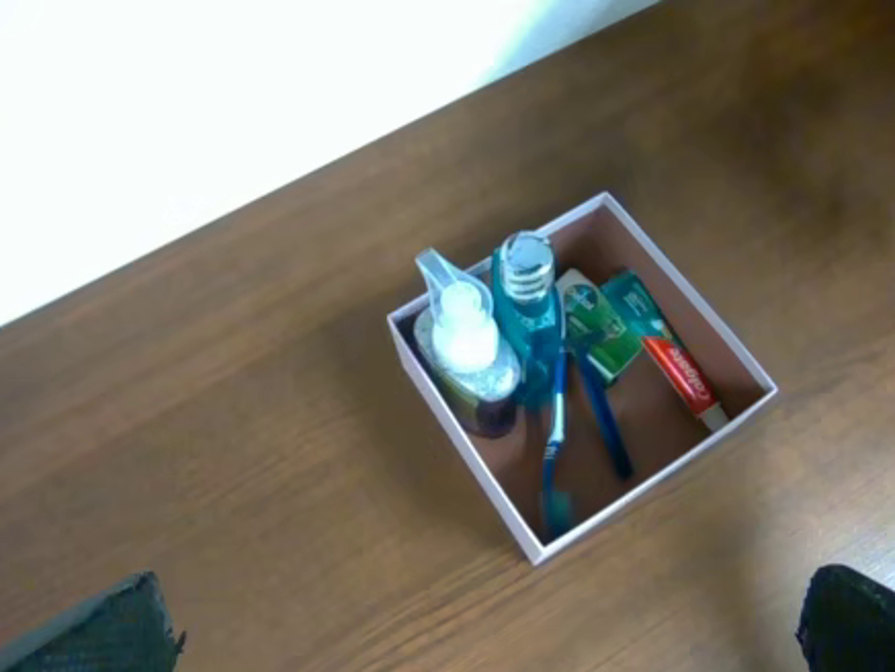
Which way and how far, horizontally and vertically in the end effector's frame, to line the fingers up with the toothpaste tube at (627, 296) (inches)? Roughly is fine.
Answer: 4 inches to the right, 4 inches down
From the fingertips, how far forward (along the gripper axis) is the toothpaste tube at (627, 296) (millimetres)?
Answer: approximately 420 millimetres
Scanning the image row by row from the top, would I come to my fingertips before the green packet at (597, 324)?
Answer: no
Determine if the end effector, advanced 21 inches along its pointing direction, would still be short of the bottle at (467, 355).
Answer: no
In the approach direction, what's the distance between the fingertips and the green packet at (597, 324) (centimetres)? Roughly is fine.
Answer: approximately 42 centimetres
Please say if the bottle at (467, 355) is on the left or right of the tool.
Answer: left
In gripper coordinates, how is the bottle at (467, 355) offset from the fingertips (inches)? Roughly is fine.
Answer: 1 inch to the left, 4 inches down, 12 inches forward
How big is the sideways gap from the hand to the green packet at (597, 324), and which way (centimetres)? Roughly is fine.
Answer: 8 centimetres to the right
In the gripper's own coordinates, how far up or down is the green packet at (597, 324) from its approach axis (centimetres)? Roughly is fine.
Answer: 13 centimetres down
